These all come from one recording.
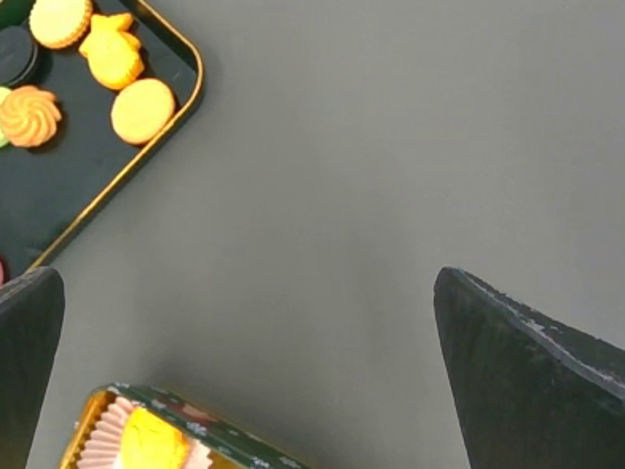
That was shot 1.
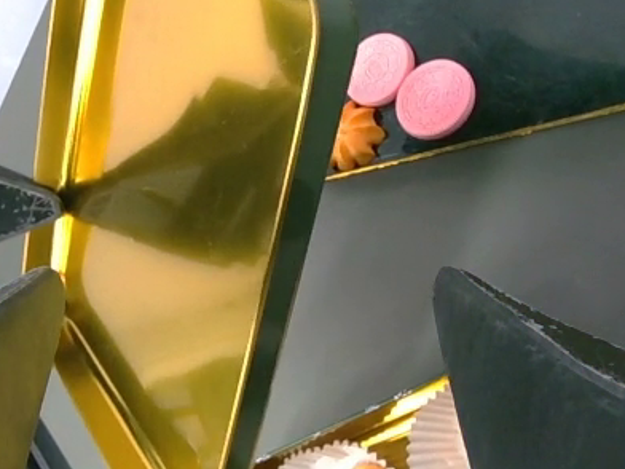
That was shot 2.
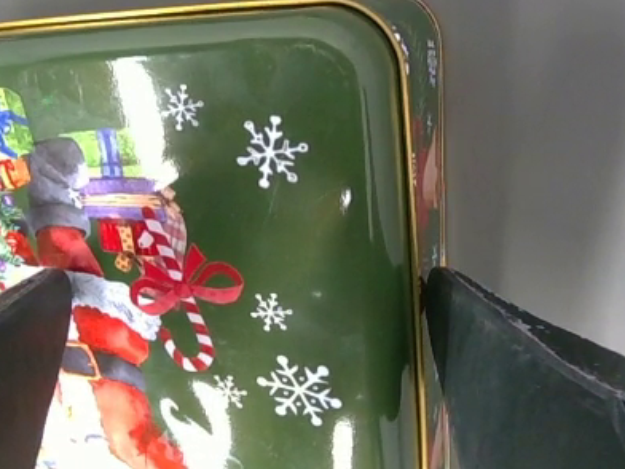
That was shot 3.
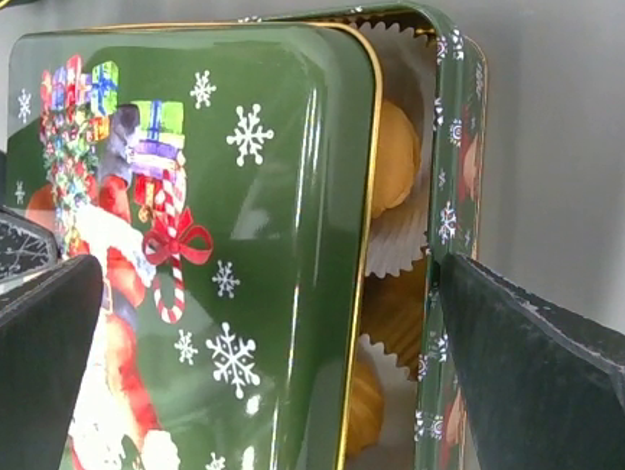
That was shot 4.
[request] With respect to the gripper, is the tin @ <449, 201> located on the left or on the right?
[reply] Right.
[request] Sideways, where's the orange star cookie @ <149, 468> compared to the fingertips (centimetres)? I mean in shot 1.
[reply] 5.5 centimeters to the left.
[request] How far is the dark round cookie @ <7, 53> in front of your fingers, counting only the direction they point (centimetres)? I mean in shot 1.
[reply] 28.5 centimeters.
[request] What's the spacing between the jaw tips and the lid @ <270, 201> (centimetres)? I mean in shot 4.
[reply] 2.8 centimeters.
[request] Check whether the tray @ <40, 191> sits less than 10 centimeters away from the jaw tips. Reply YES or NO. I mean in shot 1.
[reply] NO.
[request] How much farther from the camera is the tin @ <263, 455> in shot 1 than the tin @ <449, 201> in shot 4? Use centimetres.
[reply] 16.3 centimeters.
